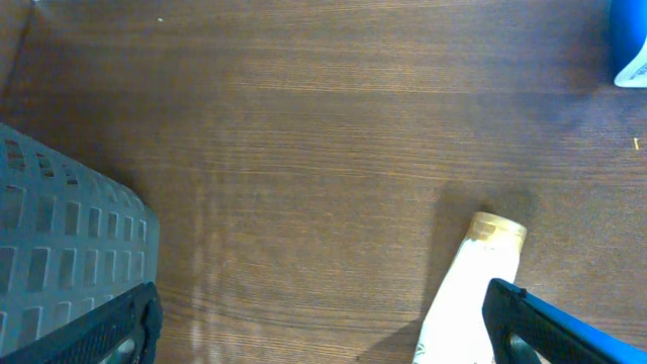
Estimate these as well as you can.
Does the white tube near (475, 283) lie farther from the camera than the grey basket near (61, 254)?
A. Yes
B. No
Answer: A.
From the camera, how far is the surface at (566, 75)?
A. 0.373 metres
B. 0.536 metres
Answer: A.
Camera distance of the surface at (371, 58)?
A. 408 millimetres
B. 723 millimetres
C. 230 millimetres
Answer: A.
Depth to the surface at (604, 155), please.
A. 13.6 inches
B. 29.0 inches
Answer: A.
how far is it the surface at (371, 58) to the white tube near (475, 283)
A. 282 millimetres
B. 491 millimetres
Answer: A.
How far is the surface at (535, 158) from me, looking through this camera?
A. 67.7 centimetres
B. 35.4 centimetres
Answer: B.
